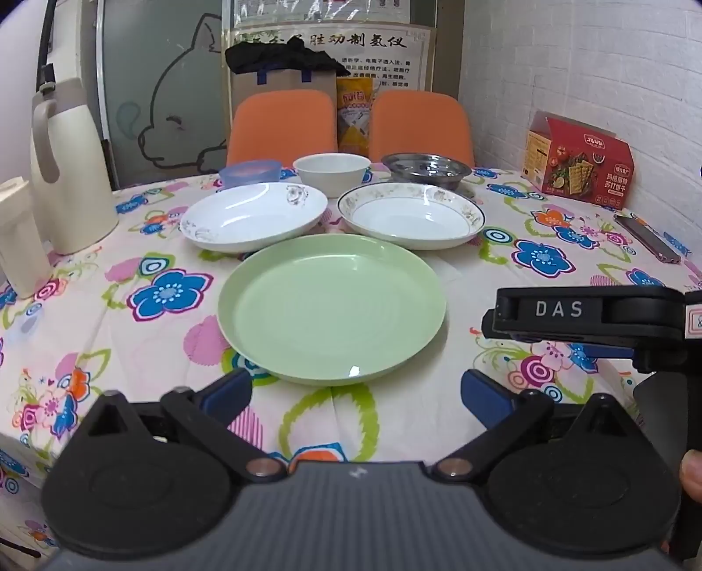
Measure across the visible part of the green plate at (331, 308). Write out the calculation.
Real span: about 18.0 cm
Edge pixels: (217, 309), (445, 309)
Apparent span = 445 - 217 = 228 px
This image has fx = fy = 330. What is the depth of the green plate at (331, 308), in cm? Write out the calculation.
Depth = focal length * real span / apparent span = 330 * 18.0 / 228 = 26.1 cm
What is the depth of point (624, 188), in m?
0.517
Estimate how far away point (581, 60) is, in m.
0.560
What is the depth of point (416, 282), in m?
0.295
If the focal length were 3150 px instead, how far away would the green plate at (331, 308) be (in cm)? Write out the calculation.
Depth = focal length * real span / apparent span = 3150 * 18.0 / 228 = 248.7 cm
